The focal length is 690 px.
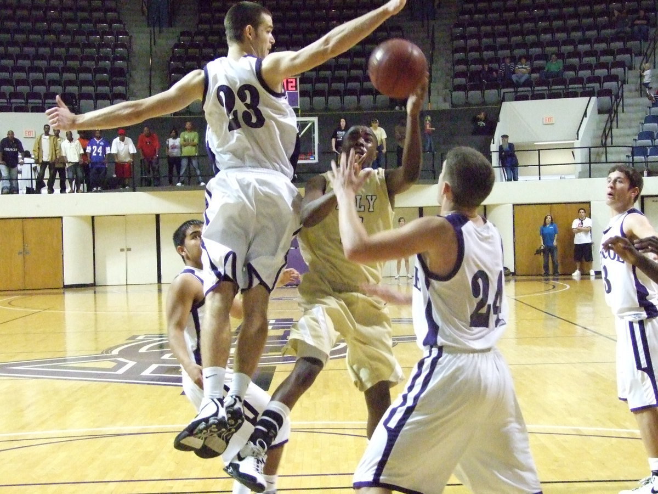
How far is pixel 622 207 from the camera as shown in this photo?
4184 millimetres

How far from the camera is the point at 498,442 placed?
8.76 feet

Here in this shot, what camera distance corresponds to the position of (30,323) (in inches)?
474

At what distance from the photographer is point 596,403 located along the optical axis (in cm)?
584

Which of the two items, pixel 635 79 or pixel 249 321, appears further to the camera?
pixel 635 79

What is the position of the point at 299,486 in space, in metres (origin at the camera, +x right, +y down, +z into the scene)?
(-0.17, 1.42, 4.09)

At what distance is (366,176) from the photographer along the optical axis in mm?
2746

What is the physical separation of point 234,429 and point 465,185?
1.40 metres

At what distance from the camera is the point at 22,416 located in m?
5.83

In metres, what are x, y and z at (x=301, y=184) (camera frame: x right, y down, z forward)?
(-0.75, -1.73, 19.00)

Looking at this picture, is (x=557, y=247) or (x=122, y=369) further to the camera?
(x=557, y=247)

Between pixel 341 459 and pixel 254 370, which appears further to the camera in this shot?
pixel 341 459

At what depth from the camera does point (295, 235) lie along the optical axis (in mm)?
3510

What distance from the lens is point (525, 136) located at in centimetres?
2067

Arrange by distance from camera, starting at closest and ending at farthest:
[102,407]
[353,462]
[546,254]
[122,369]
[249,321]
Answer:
[249,321]
[353,462]
[102,407]
[122,369]
[546,254]

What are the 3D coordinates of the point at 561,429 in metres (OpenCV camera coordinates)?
(1.72, 1.35, 5.11)

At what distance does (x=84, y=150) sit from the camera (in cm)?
1962

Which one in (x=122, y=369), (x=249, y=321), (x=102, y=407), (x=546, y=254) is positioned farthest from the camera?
(x=546, y=254)

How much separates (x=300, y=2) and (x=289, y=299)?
1501 centimetres

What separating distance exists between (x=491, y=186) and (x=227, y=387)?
1667 mm

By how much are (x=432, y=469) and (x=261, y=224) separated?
136 cm

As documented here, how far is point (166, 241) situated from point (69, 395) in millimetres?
14946

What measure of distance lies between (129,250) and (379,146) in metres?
8.99
